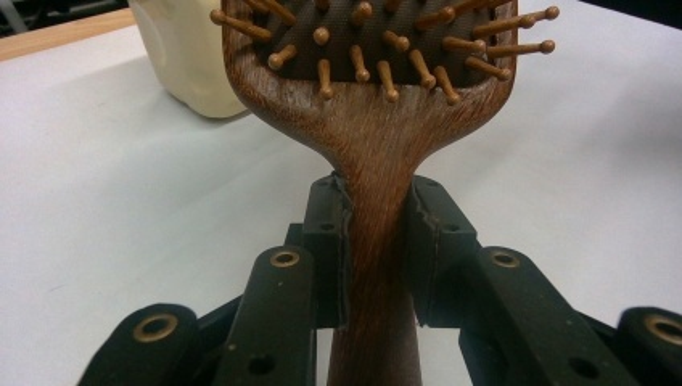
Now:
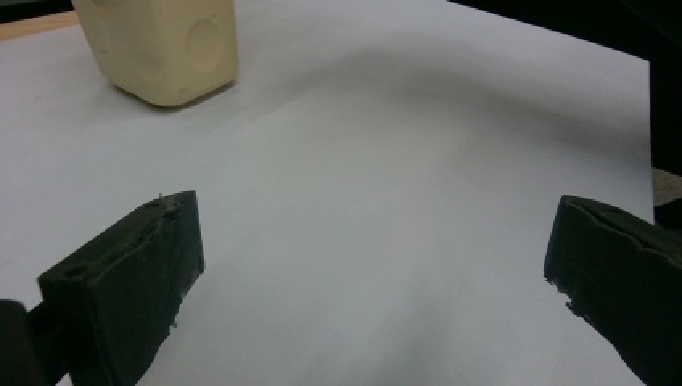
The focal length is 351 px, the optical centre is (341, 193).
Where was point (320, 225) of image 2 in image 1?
hidden
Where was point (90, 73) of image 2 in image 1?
[150, 77]
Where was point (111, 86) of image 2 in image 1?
[166, 93]
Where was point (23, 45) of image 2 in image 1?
[95, 47]
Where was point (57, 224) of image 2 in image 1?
[105, 245]
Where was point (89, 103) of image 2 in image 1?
[145, 111]
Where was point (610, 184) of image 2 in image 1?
out of view
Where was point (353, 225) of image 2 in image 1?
hidden
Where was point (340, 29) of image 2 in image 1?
hidden
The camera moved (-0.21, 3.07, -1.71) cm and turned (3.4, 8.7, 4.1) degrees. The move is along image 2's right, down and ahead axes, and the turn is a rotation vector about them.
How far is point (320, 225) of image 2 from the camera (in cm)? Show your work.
Same point in image 1: hidden, so can't triangulate
Depth ≈ 19.2 cm
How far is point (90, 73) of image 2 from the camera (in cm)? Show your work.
Same point in image 1: (150, 77)
Lens distortion: small
With the camera's turn undone = (150, 77) rotated by (-3.4, -8.7, -4.1) degrees = (70, 106)
Parallax in y = 106 - 73 = 33 px
Pixels from centre = 106 - 193 = -87 px
Depth = (focal length × move down - pixels from centre × move ahead) / parallax = (351 × 3.07 - (-87) × (-1.71)) / 33 = (1077.57 - 148.77) / 33 = 928.8 / 33 = 28.1 cm
